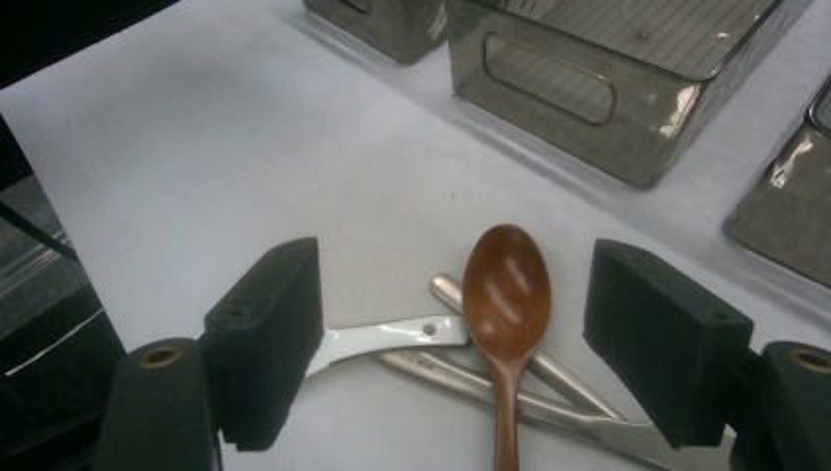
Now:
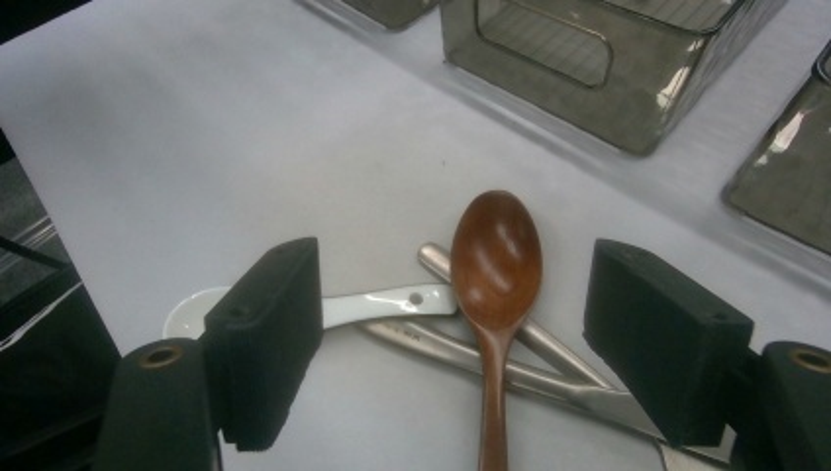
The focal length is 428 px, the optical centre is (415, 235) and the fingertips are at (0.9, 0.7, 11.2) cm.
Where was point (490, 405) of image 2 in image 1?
[503, 434]
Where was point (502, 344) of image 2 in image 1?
[514, 374]
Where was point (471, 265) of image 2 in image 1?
[482, 297]
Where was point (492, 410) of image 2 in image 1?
[505, 439]
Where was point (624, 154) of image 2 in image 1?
[628, 186]
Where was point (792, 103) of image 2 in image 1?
[790, 141]
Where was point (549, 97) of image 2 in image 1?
[554, 131]
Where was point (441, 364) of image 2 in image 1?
[455, 393]
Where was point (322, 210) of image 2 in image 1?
[333, 240]
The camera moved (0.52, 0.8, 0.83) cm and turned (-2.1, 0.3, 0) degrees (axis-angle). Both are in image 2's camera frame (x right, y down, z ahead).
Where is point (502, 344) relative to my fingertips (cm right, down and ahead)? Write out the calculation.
Match in image 1: (514, 374)
Lens distortion: small
Corrected for the turn = (514, 374) rotated by (2.1, -0.3, 0) degrees = (511, 357)
Disparity in y = 357 - 344 = 13 px
Pixels from centre = 357 - 235 = 122 px
Depth = (focal length × move down - pixels from centre × move ahead) / disparity = (428 × 0.8 - 122 × 0.83) / 13 = (342.4 - 101.26) / 13 = 241.14 / 13 = 18.5 cm
Right of the camera = (x - centre x) × depth / focal length = (502 - 415) × 18.5 / 428 = 3.8 cm
Down from the camera = (y - centre y) × depth / focal length = (344 - 235) × 18.5 / 428 = 4.7 cm
Offset = (right, down, depth) - fingertips = (3.8, 4.7, 18.5) - (0.9, 0.7, 11.2) = (2.9, 4.0, 7.3) cm
Is that point where the fingertips would close? no
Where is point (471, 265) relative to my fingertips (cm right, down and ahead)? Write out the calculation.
Match in image 1: (482, 297)
Lens distortion: small
Corrected for the turn = (482, 297) rotated by (2.1, -0.3, 0) degrees = (479, 281)
Disparity in y = 281 - 265 = 16 px
Pixels from centre = 281 - 235 = 46 px
Depth = (focal length × move down - pixels from centre × move ahead) / disparity = (428 × 0.8 - 46 × 0.83) / 16 = (342.4 - 38.18) / 16 = 304.22 / 16 = 19.0 cm
Right of the camera = (x - centre x) × depth / focal length = (471 - 415) × 19.0 / 428 = 2.5 cm
Down from the camera = (y - centre y) × depth / focal length = (265 - 235) × 19.0 / 428 = 1.3 cm
Offset = (right, down, depth) - fingertips = (2.5, 1.3, 19.0) - (0.9, 0.7, 11.2) = (1.6, 0.6, 7.8) cm
Is that point where the fingertips would close? no
